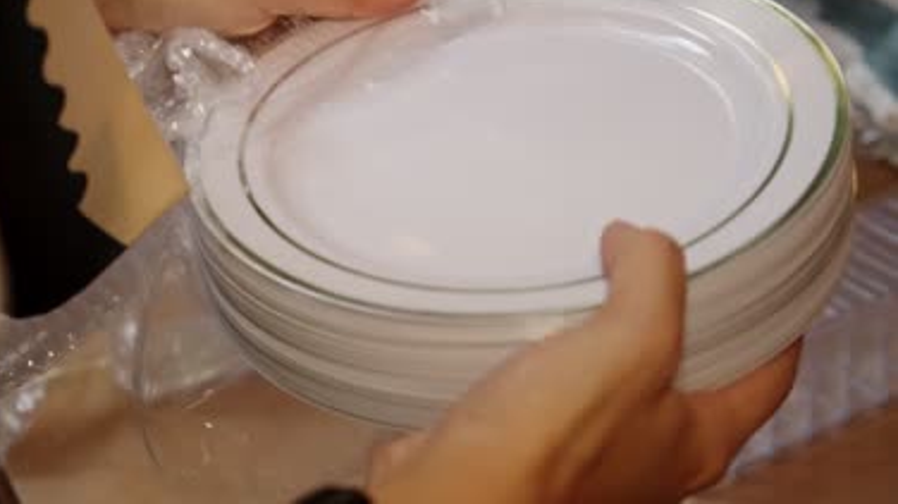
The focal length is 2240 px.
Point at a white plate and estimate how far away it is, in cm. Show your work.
Location: (524, 139)
Opposite edges: (199, 192), (839, 87)
Apparent span = sqrt((839 - 199)**2 + (192 - 87)**2) = 649 px
Actual span ~ 22.5 cm
Depth = focal length * actual span / apparent span = 2240 * 22.5 / 649 = 77.7 cm
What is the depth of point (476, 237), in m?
0.74
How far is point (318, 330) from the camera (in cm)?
71.8
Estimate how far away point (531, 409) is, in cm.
65.4
